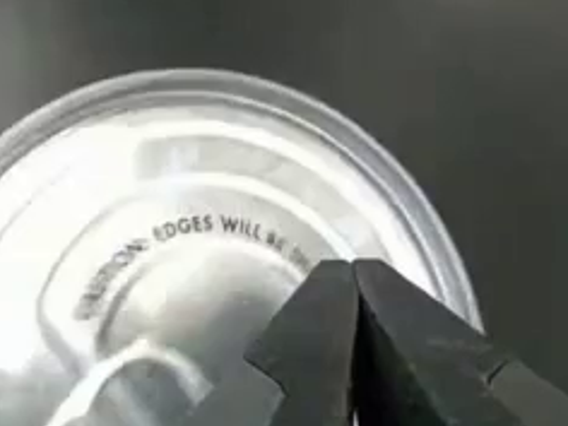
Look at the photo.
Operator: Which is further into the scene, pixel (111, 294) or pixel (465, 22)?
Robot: Pixel (465, 22)
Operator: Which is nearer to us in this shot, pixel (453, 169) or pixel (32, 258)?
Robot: Pixel (32, 258)
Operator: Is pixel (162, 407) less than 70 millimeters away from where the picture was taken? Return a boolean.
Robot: False
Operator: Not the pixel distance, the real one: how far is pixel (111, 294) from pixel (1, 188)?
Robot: 26 millimeters
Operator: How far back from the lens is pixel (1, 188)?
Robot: 133 millimeters
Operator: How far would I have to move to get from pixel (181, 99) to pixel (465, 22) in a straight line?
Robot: 75 millimeters
